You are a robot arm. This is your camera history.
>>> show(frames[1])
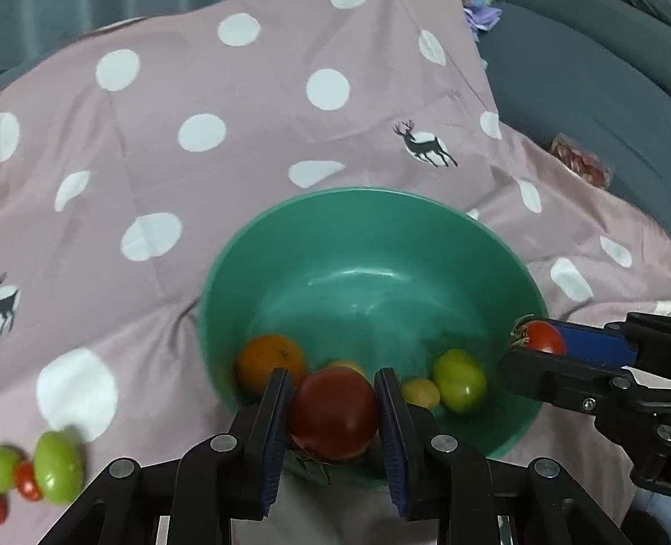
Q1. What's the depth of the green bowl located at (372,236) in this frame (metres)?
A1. 0.273 m

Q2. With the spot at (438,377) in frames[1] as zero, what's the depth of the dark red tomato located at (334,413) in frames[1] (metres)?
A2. -0.115 m

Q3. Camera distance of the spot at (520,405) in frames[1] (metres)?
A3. 0.160 m

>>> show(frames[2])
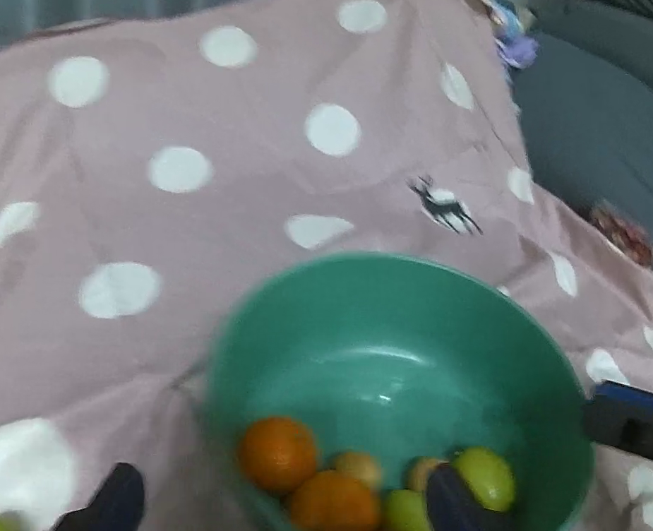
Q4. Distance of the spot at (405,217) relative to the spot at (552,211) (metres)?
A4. 0.267 m

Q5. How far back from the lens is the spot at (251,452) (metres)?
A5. 0.199 m

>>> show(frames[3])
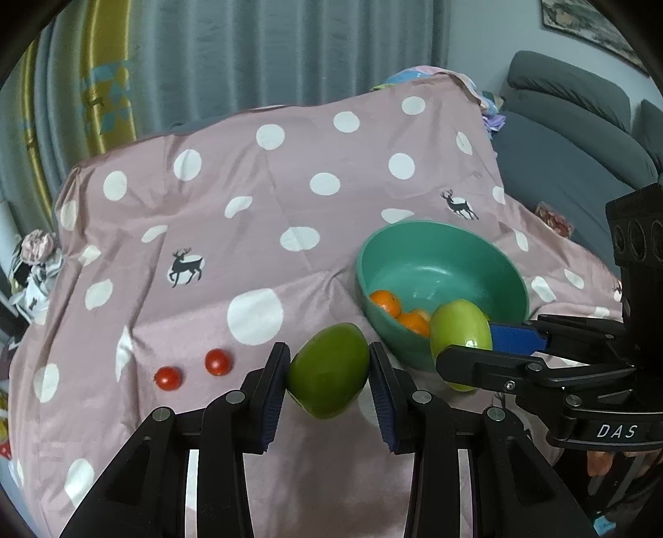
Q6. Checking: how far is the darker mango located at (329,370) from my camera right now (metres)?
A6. 0.095 m

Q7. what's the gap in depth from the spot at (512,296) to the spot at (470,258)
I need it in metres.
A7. 0.067 m

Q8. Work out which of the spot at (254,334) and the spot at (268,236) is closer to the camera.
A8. The spot at (254,334)

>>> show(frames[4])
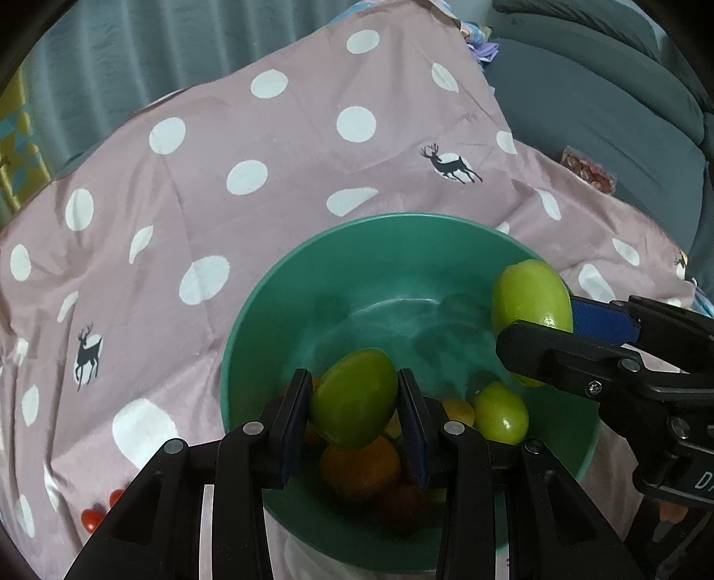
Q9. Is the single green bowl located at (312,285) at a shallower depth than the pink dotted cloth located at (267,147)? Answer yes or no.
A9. Yes

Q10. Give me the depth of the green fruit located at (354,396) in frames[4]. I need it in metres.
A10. 0.097 m

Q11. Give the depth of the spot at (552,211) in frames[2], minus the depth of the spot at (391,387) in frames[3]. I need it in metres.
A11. 0.517 m

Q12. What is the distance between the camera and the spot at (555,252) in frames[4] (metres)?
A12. 0.279 m

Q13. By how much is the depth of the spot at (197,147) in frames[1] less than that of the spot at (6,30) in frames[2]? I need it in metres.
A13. 0.174 m

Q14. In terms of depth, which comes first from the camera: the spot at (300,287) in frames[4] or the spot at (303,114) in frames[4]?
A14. The spot at (300,287) in frames[4]

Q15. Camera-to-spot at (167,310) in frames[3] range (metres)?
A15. 0.288 m

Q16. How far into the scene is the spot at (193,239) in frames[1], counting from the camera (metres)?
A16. 0.314 m

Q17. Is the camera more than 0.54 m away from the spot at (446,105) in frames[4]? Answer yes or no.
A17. No

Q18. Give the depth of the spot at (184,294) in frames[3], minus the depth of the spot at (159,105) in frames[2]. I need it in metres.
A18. -0.162 m

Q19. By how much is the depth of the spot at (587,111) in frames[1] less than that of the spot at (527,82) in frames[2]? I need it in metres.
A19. 0.219 m

